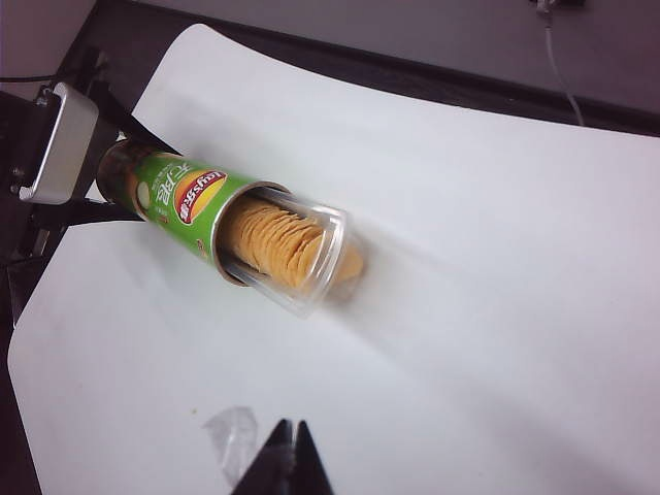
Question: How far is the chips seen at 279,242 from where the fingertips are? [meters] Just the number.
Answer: 0.179

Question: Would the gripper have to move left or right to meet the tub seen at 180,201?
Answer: left

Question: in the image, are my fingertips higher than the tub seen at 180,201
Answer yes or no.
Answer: no

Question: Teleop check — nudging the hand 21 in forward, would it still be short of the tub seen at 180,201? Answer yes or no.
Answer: no

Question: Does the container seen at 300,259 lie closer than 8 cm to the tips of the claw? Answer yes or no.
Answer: no

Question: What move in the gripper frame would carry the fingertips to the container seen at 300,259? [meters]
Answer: 0.014 left, 0.061 down and 0.156 forward

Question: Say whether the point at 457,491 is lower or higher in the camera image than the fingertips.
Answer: lower

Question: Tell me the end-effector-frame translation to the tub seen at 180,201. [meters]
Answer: 0.099 left, 0.057 down and 0.220 forward

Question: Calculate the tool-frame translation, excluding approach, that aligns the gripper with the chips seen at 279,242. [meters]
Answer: 0.027 left and 0.057 down

